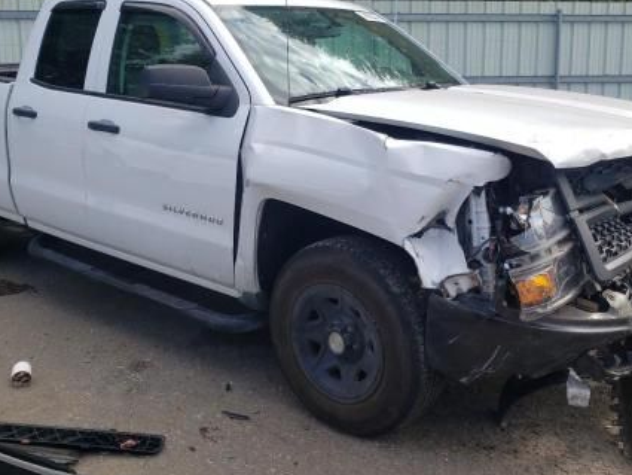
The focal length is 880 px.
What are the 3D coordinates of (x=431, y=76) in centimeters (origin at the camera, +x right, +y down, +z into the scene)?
(70, -98, 535)

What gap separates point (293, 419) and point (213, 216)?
1.08 metres

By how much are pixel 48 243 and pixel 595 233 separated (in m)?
3.71

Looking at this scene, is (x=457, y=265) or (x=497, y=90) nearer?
(x=457, y=265)

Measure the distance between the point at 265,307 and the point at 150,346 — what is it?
1045 mm

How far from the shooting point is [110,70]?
202 inches

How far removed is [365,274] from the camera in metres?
3.86

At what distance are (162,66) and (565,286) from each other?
7.18ft

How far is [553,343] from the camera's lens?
3556 millimetres

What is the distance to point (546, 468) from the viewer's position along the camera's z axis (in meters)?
3.94

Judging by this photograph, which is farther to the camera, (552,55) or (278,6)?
(552,55)

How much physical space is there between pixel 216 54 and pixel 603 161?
1.99m

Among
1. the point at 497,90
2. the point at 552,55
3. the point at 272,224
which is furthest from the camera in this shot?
the point at 552,55

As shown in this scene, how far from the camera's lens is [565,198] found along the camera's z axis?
143 inches

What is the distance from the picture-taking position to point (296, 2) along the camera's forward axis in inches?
205

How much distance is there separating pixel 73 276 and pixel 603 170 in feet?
13.4

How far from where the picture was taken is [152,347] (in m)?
5.22

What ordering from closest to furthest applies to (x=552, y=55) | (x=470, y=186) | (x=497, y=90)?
1. (x=470, y=186)
2. (x=497, y=90)
3. (x=552, y=55)

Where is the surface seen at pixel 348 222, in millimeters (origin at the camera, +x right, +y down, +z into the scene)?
(144, -67, 3906)

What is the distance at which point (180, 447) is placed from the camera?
4043 mm

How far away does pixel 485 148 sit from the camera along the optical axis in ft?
12.0

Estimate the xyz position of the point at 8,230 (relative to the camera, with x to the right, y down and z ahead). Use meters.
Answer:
(-2.75, -0.07, 7.76)

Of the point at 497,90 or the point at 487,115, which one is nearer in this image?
the point at 487,115
